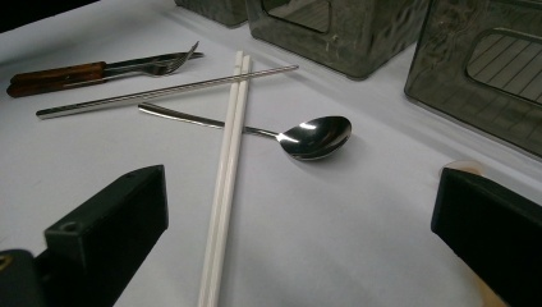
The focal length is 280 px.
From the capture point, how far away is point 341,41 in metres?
0.217

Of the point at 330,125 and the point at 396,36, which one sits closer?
the point at 330,125

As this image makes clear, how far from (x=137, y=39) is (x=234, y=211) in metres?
0.297

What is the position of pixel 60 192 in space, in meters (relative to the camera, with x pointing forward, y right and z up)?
(0.192, -0.147, -0.027)

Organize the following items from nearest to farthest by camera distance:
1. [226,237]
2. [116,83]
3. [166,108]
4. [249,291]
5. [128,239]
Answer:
[128,239] < [249,291] < [226,237] < [166,108] < [116,83]

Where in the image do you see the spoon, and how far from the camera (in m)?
[301, 136], 0.179 m

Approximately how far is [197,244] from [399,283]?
102 mm

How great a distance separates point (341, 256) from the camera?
0.450ft

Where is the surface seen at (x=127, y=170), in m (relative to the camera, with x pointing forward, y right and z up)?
(0.198, -0.102, -0.012)

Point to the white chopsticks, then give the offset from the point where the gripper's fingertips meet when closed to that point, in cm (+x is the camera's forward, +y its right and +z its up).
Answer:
(226, 179), offset (6.5, -3.7, -1.0)

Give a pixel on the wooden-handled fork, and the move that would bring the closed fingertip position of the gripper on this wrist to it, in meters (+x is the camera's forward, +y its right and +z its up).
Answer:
(96, 67), offset (0.174, -0.190, 0.096)

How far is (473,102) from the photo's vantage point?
0.170m

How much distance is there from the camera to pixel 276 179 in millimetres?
174

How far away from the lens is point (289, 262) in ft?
0.454

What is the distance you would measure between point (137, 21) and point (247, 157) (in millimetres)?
327

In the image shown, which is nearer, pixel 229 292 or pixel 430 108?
pixel 229 292

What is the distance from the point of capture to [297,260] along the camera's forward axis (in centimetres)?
13.9

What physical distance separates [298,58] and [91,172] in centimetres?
20.0

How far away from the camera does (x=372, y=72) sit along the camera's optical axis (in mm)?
234

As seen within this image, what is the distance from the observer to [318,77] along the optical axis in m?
0.240
